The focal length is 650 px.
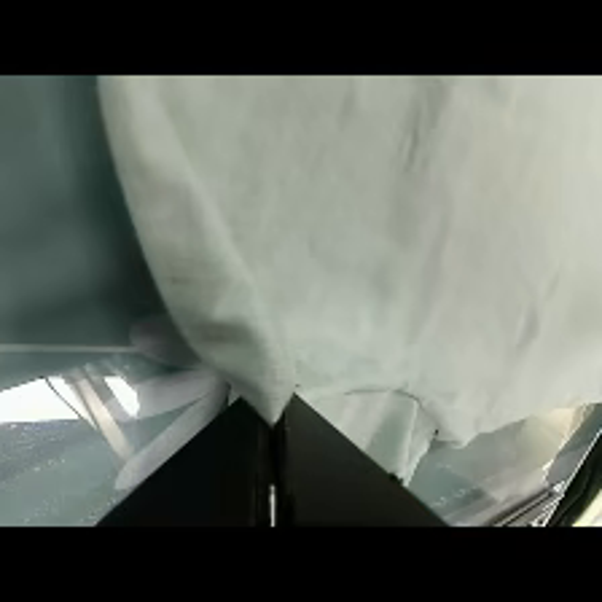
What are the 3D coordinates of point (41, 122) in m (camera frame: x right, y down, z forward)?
(-0.043, -0.034, 0.115)

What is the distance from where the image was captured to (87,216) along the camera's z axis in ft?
0.424

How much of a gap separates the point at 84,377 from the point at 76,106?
0.061m

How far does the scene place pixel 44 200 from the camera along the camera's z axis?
0.400ft

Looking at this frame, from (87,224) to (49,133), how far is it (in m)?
0.020

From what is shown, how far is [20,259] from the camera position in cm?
12.4

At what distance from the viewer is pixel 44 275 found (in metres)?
0.129

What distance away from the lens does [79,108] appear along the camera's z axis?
4.67 inches

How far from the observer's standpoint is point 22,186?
0.118m

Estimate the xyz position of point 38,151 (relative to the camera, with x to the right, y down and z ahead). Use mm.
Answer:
(-44, -29, 117)

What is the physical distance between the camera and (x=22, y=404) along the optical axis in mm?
141

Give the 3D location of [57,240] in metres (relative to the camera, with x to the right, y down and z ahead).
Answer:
(-0.044, -0.014, 0.128)

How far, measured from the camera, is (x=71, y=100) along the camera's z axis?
117 millimetres

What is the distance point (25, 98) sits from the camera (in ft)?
0.367
